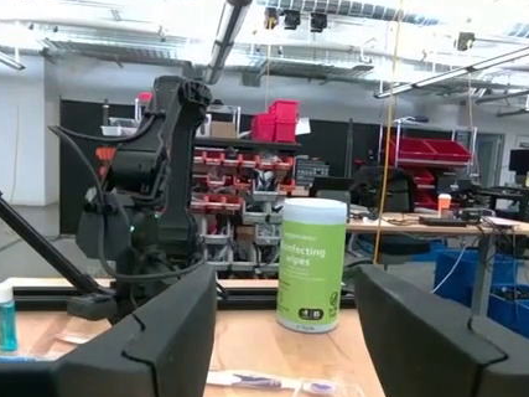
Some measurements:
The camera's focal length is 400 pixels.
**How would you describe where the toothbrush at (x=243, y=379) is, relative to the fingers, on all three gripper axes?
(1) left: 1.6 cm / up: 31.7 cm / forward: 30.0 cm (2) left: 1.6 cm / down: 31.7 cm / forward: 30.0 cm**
2

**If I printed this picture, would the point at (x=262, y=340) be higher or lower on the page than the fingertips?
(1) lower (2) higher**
1

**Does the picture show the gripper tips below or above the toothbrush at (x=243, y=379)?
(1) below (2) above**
2

